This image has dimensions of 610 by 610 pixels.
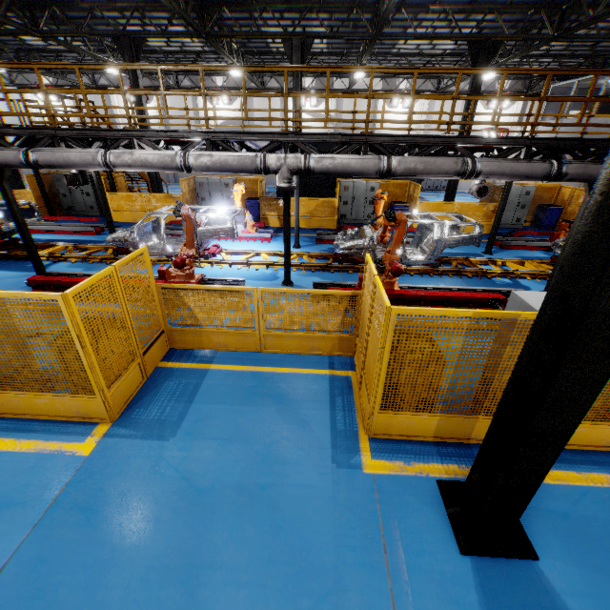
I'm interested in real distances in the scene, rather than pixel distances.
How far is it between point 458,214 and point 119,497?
11.9 metres

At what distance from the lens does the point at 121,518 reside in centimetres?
360

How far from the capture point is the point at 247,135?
772 centimetres

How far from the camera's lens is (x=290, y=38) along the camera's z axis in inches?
529

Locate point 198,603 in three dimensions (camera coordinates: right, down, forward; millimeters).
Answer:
(-1028, 2891, 2951)

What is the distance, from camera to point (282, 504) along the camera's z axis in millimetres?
3773

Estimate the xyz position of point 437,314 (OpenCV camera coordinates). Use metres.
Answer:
(1.58, 0.11, 3.62)

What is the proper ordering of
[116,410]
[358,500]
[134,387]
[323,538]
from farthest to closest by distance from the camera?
[134,387]
[116,410]
[358,500]
[323,538]

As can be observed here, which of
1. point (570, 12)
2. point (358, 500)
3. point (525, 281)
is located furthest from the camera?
point (570, 12)

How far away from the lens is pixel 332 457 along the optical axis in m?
4.35

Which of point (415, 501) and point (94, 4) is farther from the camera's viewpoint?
point (94, 4)

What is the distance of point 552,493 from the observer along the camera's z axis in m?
3.96

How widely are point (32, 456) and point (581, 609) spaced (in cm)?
670

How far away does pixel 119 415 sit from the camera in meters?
4.94

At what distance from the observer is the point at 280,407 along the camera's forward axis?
16.9 feet

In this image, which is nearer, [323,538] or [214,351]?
[323,538]

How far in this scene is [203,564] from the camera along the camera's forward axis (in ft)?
10.6

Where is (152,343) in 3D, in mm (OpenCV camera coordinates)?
(-2941, 742, 5863)

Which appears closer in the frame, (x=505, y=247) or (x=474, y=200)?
(x=505, y=247)

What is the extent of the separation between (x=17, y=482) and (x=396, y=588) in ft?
15.6

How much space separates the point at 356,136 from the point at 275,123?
24.4 metres

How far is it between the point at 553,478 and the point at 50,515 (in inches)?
252

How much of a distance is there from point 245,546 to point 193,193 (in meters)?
17.3
